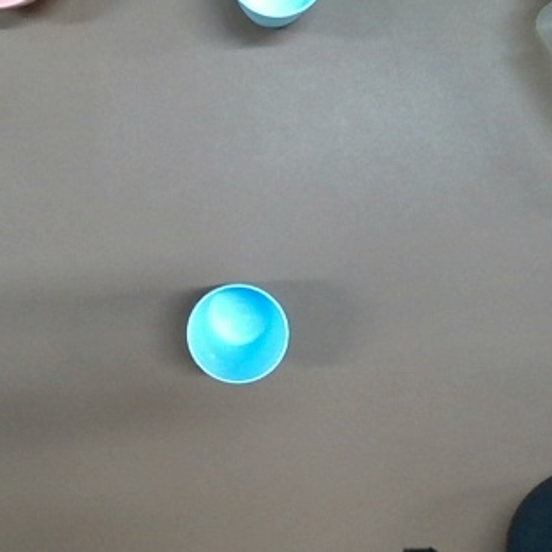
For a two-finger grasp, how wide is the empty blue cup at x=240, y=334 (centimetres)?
8.5 cm

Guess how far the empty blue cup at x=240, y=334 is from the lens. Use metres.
0.597 m

